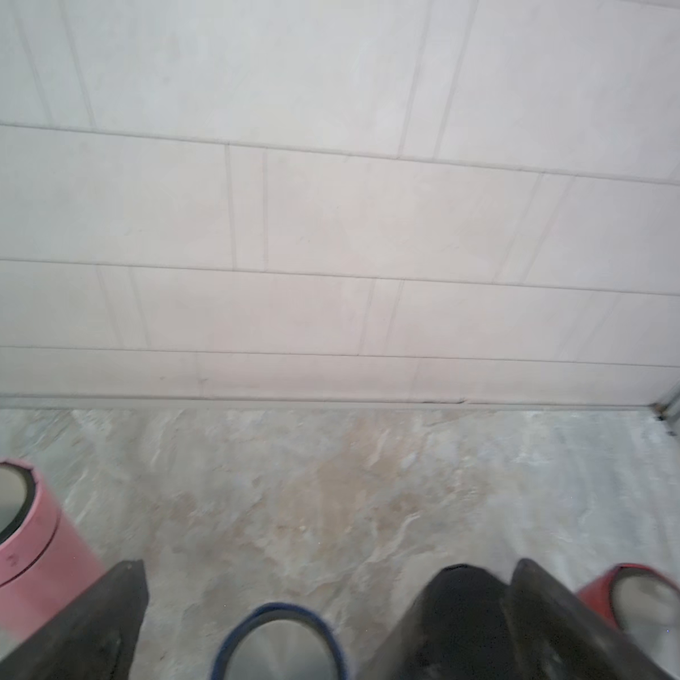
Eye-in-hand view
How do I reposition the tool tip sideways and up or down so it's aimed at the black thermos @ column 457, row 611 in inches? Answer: right 2.6 inches and down 4.2 inches
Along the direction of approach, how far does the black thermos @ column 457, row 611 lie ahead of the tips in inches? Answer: 2.1 inches
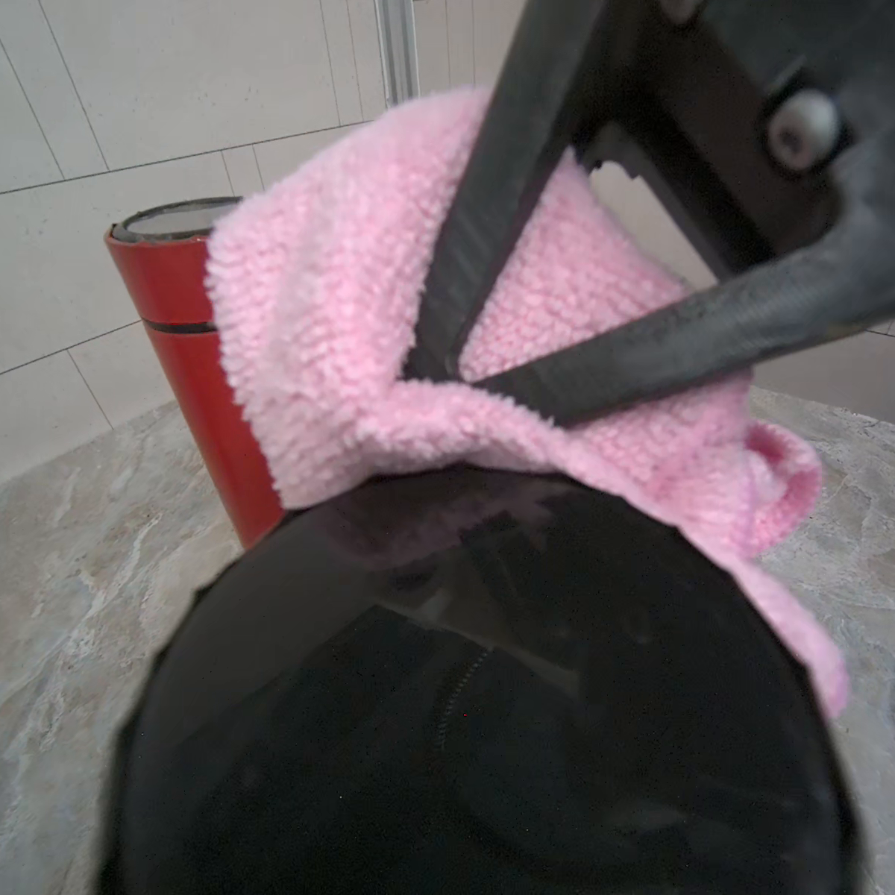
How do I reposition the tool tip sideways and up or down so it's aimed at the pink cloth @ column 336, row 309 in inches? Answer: left 0.8 inches and up 3.0 inches
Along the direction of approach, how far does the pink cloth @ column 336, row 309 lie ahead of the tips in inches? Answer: 0.3 inches
